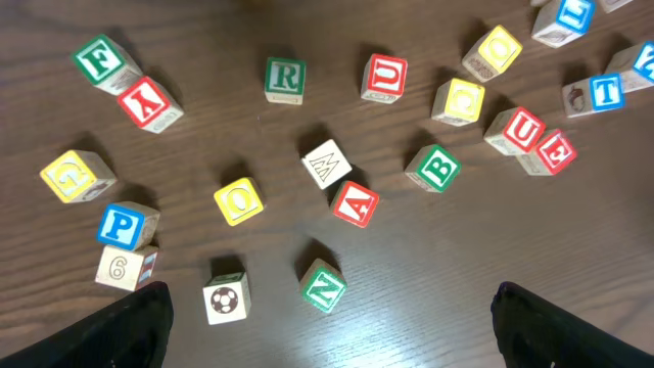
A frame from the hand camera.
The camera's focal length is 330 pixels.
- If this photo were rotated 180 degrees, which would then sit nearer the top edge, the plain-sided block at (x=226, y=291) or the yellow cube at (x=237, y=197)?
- the plain-sided block
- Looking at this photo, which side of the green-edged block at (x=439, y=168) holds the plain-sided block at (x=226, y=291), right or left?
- left
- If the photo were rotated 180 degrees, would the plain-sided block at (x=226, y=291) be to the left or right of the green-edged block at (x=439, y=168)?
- right
